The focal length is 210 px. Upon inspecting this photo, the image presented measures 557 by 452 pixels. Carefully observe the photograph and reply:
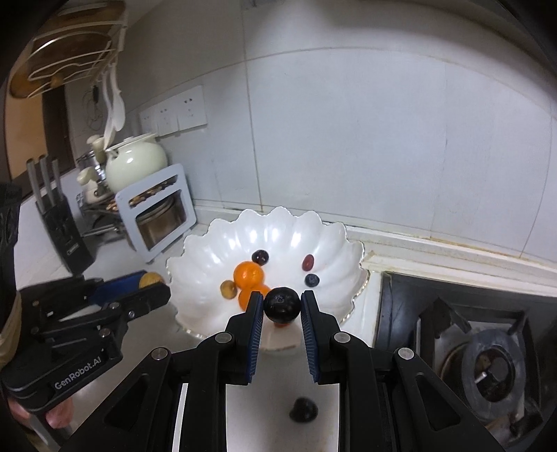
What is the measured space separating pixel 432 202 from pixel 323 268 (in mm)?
221

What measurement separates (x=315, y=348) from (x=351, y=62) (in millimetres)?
355

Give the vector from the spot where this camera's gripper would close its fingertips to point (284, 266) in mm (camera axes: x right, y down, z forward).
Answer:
(4, 10, 230)

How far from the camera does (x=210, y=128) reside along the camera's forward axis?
1.271ft

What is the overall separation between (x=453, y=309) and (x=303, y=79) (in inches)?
15.18

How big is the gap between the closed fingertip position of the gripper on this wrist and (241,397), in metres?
0.158

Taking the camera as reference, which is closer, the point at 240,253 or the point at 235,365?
the point at 235,365

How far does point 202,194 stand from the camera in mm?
500

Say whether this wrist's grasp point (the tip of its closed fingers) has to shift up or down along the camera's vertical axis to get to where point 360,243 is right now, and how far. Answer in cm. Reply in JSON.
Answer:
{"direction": "up", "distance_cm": 3.0}

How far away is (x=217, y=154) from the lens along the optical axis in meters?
0.417

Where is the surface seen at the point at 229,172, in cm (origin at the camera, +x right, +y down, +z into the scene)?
(-11.2, -14.1, 43.3)

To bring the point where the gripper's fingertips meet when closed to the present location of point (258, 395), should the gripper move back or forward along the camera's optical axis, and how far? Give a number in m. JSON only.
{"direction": "forward", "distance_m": 0.062}

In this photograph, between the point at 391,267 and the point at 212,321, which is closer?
the point at 212,321

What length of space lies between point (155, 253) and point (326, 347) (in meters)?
0.441

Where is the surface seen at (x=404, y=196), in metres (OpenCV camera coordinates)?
(0.206, -0.072, 0.312)

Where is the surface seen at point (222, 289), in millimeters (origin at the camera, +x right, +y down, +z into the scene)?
(-84, 72, 295)

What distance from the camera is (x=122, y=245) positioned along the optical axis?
18.74 inches

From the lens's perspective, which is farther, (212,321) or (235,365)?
(212,321)

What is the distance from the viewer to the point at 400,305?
0.882ft

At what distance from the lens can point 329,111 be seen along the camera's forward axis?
0.289m

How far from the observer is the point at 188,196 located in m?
0.475

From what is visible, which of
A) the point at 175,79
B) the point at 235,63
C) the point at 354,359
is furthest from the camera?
the point at 175,79

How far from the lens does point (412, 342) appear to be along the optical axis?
215mm

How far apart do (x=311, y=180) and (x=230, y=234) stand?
6.90 inches

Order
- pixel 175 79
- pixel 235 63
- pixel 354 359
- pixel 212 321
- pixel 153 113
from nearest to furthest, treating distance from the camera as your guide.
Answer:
pixel 354 359, pixel 212 321, pixel 235 63, pixel 175 79, pixel 153 113

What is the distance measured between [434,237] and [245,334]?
0.384 metres

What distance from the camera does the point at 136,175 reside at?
1.184ft
